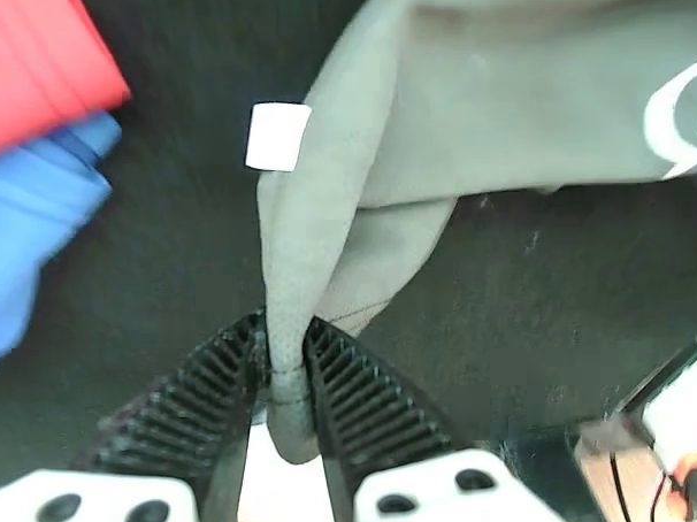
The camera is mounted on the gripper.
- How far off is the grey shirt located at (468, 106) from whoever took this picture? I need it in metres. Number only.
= 0.156
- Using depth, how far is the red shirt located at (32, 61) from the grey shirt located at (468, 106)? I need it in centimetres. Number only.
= 11.8
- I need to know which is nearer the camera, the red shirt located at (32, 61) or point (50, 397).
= red shirt located at (32, 61)
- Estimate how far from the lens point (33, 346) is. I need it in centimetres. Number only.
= 21.4
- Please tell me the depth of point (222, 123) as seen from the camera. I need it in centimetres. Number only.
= 17.0
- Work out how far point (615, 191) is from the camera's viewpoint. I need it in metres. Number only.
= 0.192
